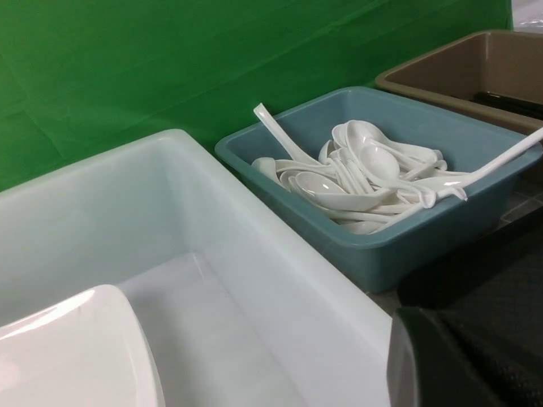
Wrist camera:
Depth ordering question: the surface at <478, 101> in front of the surface at <146, 278> relative to the camera? Return a boolean.
=> false
what's the real distance the surface at <216, 27> to the surface at <478, 101>
Roughly is fine. Tell me briefly.
=> Looks like 42 cm.
Distance of the surface at <236, 193> relative to the surface at <336, 180>? Roughly is fine. Tell me briefly.
=> ~19 cm
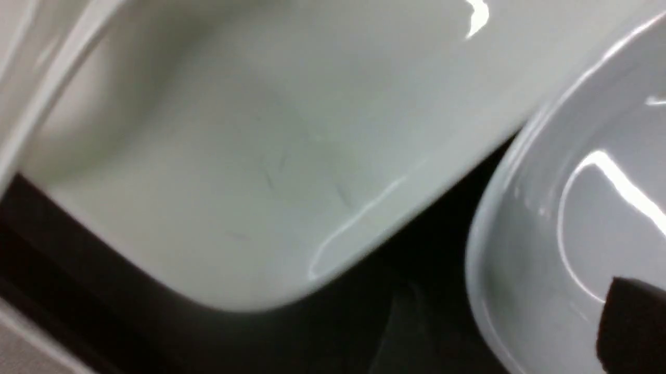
what's the real distance the surface at <542, 260> to the surface at <92, 265>
Roughly is fine. Tell me briefly.
=> Looks like 15 cm.
Distance of the surface at <453, 188> relative to the surface at <571, 302>? Roughly is fine. Tell me briefly.
=> ~6 cm
